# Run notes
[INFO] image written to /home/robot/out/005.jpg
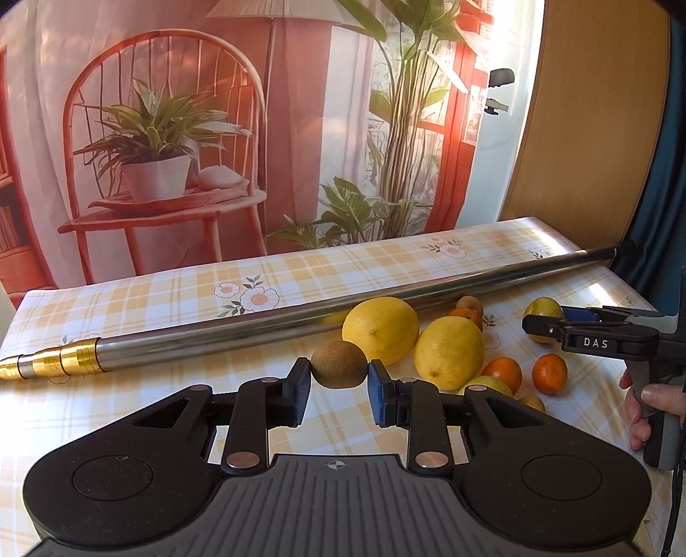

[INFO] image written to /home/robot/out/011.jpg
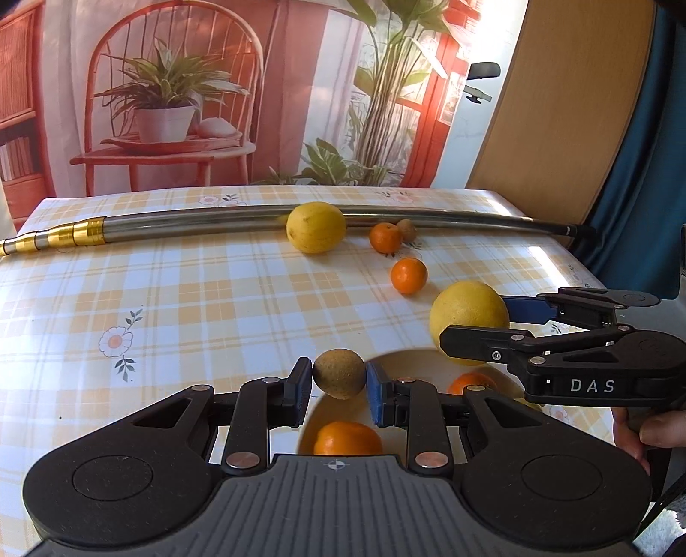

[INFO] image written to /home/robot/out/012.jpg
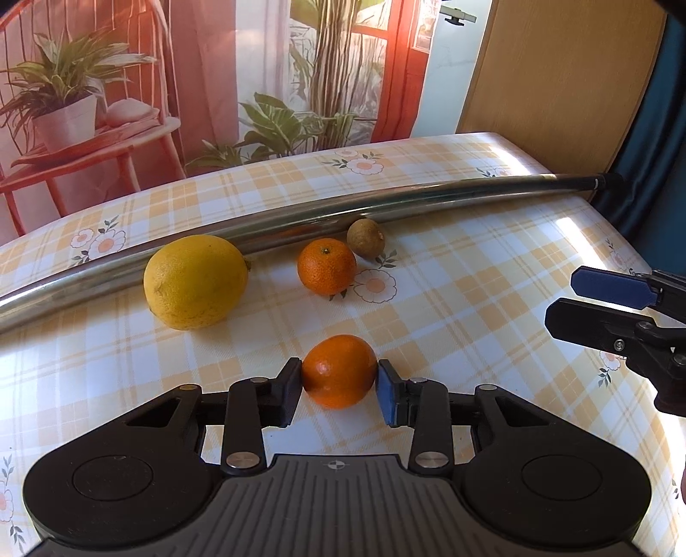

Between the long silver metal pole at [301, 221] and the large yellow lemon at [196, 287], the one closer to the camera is the large yellow lemon.
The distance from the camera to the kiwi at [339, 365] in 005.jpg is 0.143 m.
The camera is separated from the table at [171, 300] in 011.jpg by 0.254 m.
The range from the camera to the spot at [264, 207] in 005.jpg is 0.644 m.
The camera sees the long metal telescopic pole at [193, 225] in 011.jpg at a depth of 0.317 m.
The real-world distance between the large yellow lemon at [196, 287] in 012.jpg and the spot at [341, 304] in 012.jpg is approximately 0.093 m.
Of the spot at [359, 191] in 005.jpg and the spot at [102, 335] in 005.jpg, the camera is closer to the spot at [102, 335] in 005.jpg.
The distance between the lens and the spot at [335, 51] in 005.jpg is 0.474 m.
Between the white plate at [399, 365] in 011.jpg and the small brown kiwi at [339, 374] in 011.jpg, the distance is 0.105 m.
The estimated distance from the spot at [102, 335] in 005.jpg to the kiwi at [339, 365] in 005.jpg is 0.252 m.
